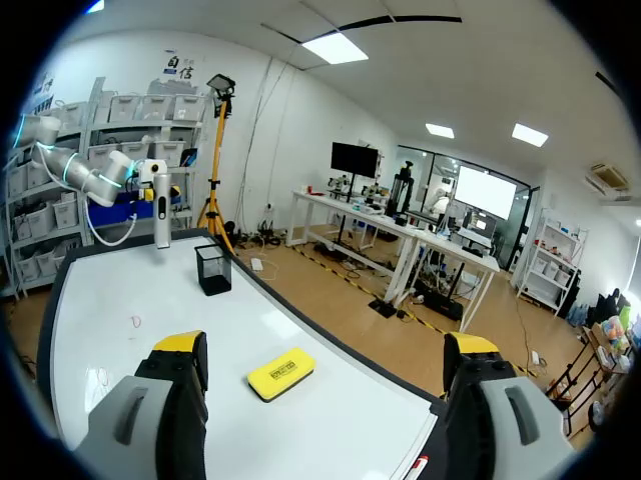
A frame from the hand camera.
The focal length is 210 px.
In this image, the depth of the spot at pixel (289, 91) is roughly 245 centimetres.
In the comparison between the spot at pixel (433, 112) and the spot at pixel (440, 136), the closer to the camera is the spot at pixel (433, 112).
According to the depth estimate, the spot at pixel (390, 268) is 272 centimetres from the camera.
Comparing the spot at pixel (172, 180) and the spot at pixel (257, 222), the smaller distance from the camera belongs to the spot at pixel (172, 180).
